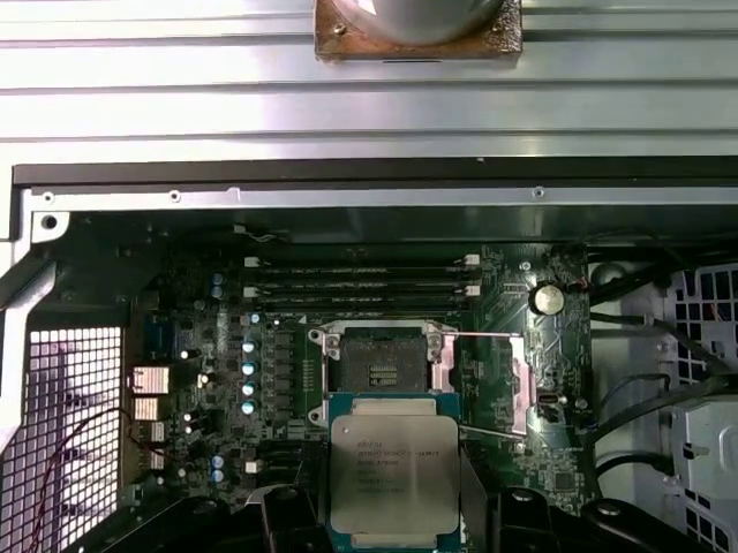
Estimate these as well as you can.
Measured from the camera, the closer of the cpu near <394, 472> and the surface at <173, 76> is the cpu near <394, 472>.
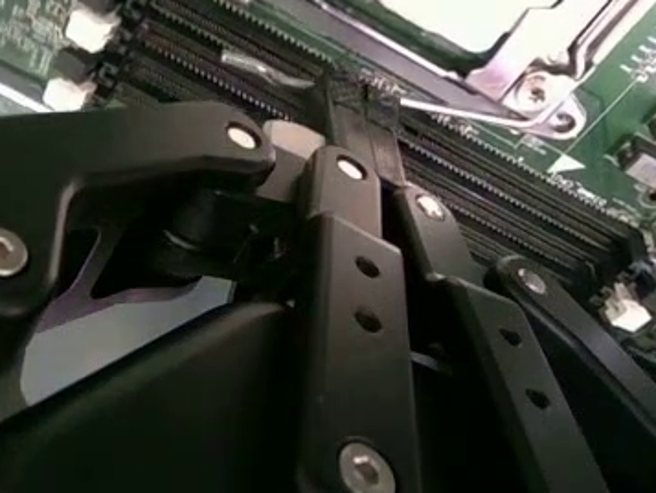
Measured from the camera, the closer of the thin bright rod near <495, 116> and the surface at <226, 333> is the surface at <226, 333>.
